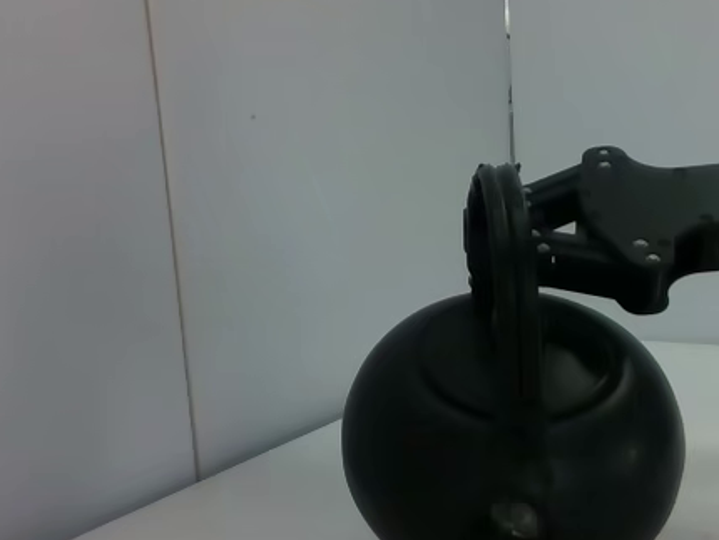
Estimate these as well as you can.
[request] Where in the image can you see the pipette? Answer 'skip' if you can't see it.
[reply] skip
[request] Can you see a pot?
[reply] Yes.
[request] What's the depth of the point at 418,343 in this frame?
[reply] 368 mm.
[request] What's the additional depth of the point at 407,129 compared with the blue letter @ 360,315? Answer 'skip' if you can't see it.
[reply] skip
[request] Say the depth of the point at 671,106.
[reply] 823 mm.
